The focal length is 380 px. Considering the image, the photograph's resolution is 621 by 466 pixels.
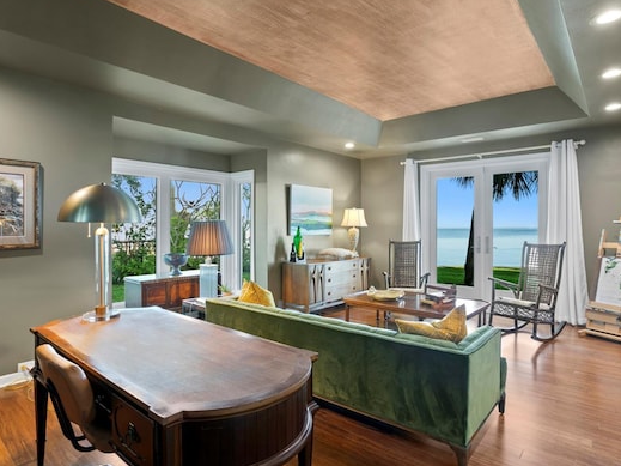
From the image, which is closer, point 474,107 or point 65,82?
point 65,82

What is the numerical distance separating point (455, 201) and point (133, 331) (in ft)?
18.0

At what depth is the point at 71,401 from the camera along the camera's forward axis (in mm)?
1442

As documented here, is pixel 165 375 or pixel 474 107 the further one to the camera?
pixel 474 107

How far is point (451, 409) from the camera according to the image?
78.7 inches

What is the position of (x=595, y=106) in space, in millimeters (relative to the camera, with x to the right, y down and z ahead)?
(3077, -1372, 4000)

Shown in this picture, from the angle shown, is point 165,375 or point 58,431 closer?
point 165,375

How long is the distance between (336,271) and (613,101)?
12.9ft

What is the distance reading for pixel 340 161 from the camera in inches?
264

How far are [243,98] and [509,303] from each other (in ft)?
12.2

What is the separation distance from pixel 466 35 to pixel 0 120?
392cm

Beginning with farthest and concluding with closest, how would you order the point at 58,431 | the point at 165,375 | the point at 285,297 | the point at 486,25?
the point at 285,297
the point at 486,25
the point at 58,431
the point at 165,375

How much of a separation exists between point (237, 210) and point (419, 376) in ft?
15.0

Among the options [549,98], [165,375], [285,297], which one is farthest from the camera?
[285,297]

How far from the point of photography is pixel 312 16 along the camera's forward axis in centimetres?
294

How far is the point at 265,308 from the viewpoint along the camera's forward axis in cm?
288

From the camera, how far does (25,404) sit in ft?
9.40

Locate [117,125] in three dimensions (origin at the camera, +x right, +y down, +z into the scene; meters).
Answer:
(-2.11, -1.19, 4.19)

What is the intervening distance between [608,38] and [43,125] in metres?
4.44

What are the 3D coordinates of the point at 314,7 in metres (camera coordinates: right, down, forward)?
(0.03, -1.70, 2.83)

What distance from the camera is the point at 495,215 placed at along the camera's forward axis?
581 centimetres

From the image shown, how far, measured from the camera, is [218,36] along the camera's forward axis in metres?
3.29

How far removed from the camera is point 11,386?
313 cm
